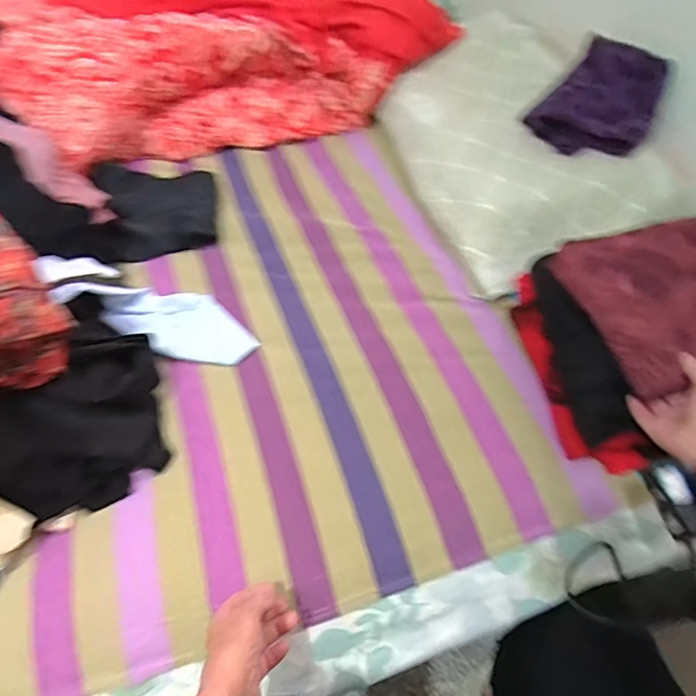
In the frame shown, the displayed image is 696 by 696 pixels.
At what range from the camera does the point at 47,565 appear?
53.4 cm

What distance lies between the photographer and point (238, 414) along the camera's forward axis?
0.64 metres

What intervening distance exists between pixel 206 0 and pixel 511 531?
1.17 m

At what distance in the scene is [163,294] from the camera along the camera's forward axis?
741mm

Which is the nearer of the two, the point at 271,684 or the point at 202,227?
the point at 271,684

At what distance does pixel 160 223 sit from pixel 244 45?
0.44 metres

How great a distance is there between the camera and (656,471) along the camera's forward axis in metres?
0.43

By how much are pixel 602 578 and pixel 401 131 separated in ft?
2.89

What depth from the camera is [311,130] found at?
103.2cm

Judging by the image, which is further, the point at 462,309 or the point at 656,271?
the point at 462,309

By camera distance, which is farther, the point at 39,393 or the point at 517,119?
the point at 517,119

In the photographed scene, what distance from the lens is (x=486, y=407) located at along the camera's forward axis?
636 millimetres

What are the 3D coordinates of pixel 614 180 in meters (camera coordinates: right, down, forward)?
(0.448, -0.281, 0.781)

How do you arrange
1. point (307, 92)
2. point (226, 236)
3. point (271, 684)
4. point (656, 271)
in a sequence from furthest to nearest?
point (307, 92) → point (226, 236) → point (656, 271) → point (271, 684)

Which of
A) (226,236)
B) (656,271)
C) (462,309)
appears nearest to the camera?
(656,271)

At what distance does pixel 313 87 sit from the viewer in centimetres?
102.3

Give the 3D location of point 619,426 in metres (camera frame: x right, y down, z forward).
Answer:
(0.324, 0.094, 0.557)

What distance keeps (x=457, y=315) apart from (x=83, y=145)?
0.72 meters

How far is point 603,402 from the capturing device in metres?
0.56

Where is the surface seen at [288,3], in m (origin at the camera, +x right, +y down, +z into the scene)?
(-0.127, -0.737, 1.005)

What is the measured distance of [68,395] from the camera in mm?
575

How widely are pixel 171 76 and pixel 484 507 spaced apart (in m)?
0.94

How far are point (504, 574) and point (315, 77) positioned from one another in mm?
1014
